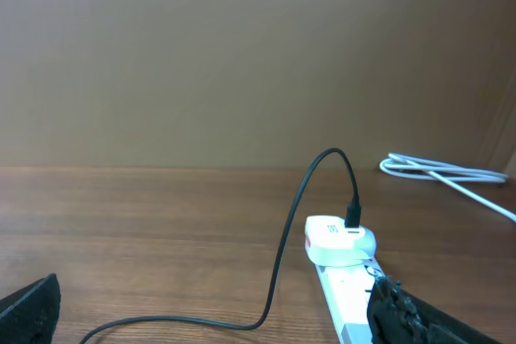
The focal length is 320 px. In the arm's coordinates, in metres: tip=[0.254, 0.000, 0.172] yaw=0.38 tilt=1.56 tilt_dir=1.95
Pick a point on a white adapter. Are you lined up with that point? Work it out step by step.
White adapter: at (339, 246)
Going straight down, the gripper lands: below the image
Offset right in the image ~ 0.127 m
Offset up in the image ~ 0.195 m
Image right, in the arm's axes = (cos(yaw), sin(yaw)) = (cos(0.38), sin(0.38)) = (0.929, 0.371)
Image up, in the arm's axes = (-sin(yaw), cos(yaw)) = (-0.371, 0.929)
Move = offset right * image right + offset up * image up = 0.127 * (0.929, 0.371) + 0.195 * (-0.371, 0.929) = (0.046, 0.228) m
Goal = tip + move = (0.254, 0.000) + (0.046, 0.228) = (0.300, 0.228) m
Distance to move = sqrt(0.046**2 + 0.228**2) = 0.233 m
Lined up (within 0.02 m)? 0.233 >= 0.02, so no
